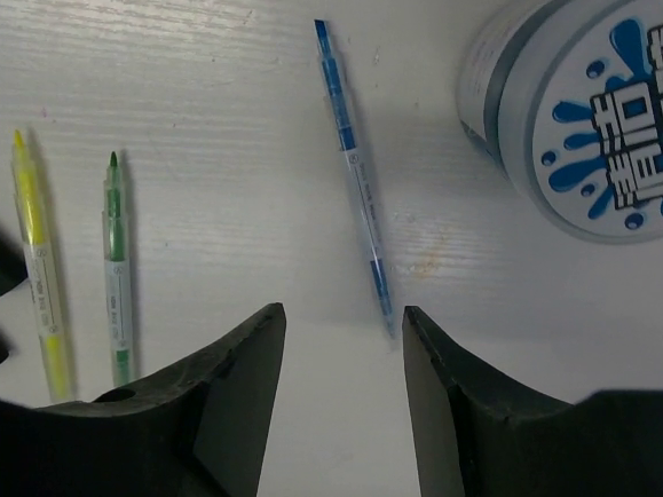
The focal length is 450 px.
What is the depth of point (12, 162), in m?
0.175
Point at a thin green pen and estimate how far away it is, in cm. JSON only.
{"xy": [117, 261], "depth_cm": 19.3}
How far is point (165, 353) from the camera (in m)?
0.222
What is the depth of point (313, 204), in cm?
18.8
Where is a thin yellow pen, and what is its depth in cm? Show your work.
Pixel: (39, 261)
Endpoints: (27, 268), (55, 263)
Apparent size = sqrt((55 - 27)**2 + (268 - 263)**2) = 28 px
True size ~ 1.2 cm
Distance from the camera = focal length * true size / apparent size = 450 * 1.2 / 28 = 19.3 cm
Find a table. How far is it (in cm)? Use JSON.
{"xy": [212, 55], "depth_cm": 16.0}
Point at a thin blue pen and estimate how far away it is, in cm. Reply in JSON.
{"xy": [354, 170], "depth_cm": 18.1}
